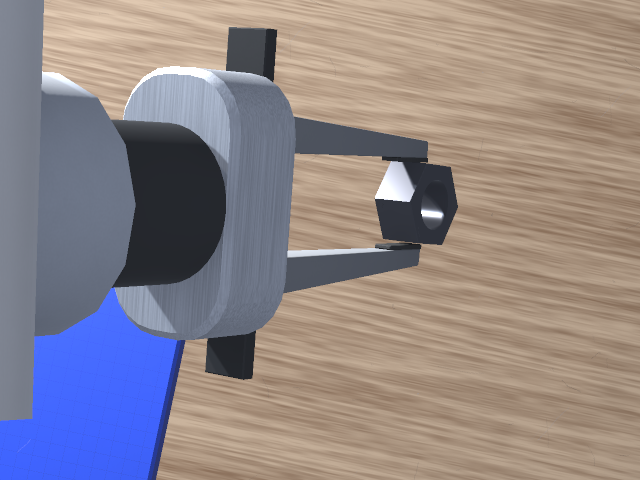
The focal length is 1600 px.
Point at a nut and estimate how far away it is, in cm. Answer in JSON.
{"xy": [416, 202], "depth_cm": 63.4}
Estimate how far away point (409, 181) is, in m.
0.636
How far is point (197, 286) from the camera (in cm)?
52.2
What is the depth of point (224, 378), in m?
1.552
